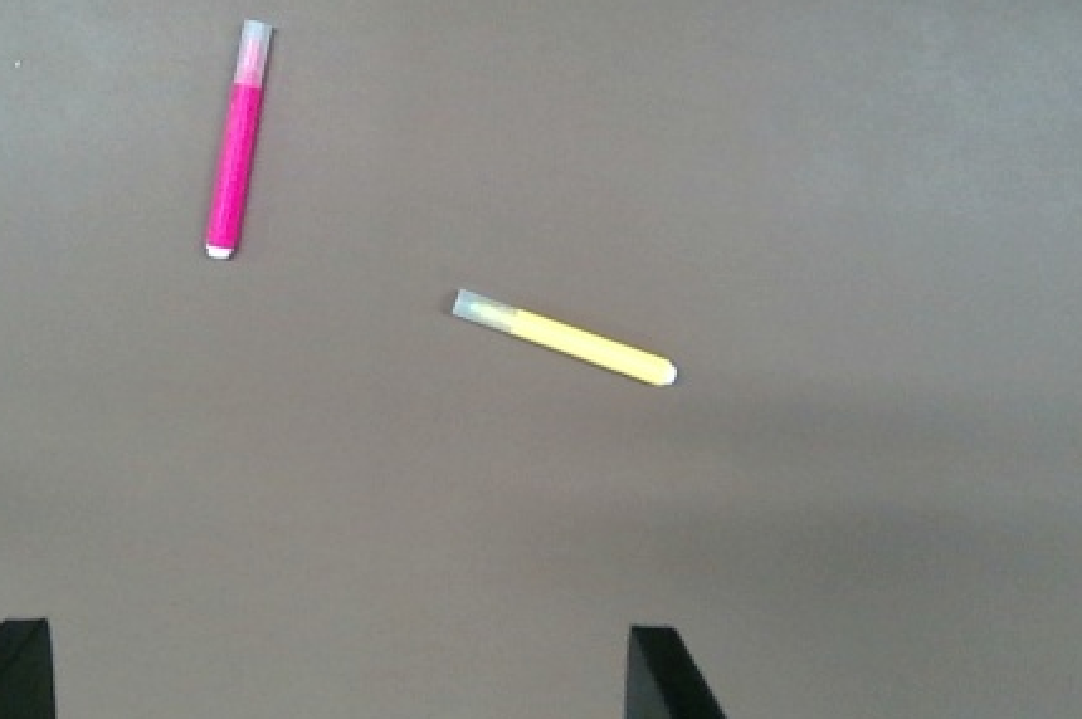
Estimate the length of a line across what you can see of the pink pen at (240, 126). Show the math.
Real size ≈ 13.4 cm
Edges: (219, 257), (258, 21)
Size in the image = sqrt((258 - 219)^2 + (257 - 21)^2) = 239 px
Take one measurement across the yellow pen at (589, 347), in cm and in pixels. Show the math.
Real size ≈ 13.5 cm
Edges: (455, 301), (676, 377)
Size in the image = sqrt((676 - 455)^2 + (377 - 301)^2) = 234 px
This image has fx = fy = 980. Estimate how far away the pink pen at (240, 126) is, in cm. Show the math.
Depth = focal length * real size / size in the image = 980 * 13.4 / 239 = 54.9 cm
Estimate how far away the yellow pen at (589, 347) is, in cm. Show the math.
Depth = focal length * real size / size in the image = 980 * 13.5 / 234 = 56.5 cm
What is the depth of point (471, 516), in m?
0.578
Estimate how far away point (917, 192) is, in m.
0.554
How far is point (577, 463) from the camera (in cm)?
57.4
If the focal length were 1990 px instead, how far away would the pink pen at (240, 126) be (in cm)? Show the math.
Depth = focal length * real size / size in the image = 1990 * 13.4 / 239 = 111.6 cm
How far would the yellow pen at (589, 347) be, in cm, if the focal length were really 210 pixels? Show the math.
Depth = focal length * real size / size in the image = 210 * 13.5 / 234 = 12.1 cm
